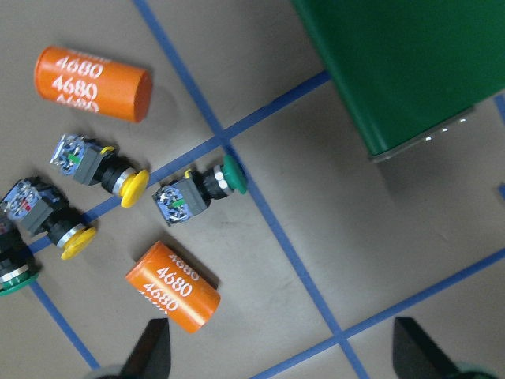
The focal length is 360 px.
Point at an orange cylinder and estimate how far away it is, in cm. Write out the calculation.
Pixel: (72, 78)
Edge pixels: (85, 110), (99, 57)
Size in pixels = √((99 - 85)² + (110 - 57)²) = 55 px
Physical size ≈ 4.4 cm
Depth = focal length · physical size / size in pixels = 360 · 4.4 / 55 = 28.8 cm
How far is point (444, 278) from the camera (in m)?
0.369
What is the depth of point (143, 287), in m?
0.320
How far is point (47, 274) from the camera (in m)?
0.363
